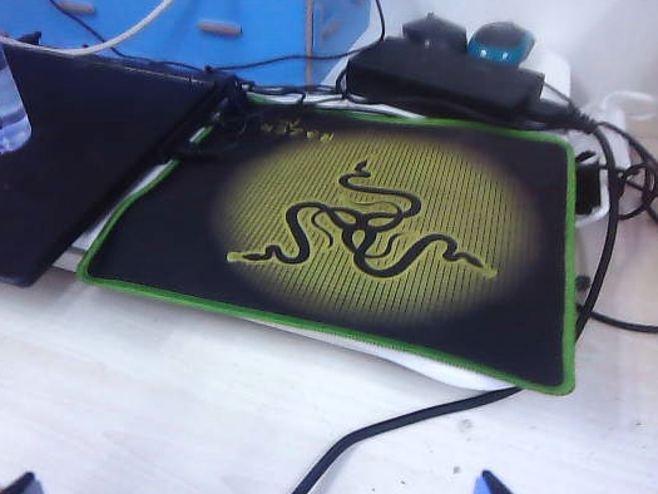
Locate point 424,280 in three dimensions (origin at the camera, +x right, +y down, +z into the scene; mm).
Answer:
(55, 19, 332)

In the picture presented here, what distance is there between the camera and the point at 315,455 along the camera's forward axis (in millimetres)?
316

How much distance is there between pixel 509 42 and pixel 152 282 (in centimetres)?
42.9

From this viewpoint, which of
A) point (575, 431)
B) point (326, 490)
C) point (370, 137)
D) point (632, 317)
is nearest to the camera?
point (326, 490)

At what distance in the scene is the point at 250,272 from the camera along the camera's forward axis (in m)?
0.334

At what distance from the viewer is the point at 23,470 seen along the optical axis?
0.995 ft

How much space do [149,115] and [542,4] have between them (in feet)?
1.395

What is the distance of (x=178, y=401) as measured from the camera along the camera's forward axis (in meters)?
0.340

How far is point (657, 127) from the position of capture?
0.616 metres

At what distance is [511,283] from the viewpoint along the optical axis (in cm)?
33.0

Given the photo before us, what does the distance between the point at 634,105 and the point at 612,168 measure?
168 mm

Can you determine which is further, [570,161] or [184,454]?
[570,161]

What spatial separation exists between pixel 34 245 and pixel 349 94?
0.991 feet

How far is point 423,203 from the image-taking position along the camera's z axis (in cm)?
39.2

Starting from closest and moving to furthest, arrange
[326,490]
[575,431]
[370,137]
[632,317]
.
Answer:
[326,490]
[575,431]
[632,317]
[370,137]

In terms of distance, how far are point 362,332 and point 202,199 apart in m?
0.157

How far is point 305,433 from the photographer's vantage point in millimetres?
327

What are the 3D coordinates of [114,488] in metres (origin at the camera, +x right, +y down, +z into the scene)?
(-0.113, 0.127, 0.298)

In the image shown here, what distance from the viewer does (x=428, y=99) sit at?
47.5cm

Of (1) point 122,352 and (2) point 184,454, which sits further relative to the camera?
(1) point 122,352

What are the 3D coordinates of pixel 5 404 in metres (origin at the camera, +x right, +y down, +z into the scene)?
(-0.192, 0.093, 0.334)

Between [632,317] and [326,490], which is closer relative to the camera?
[326,490]

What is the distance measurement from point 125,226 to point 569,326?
10.61 inches
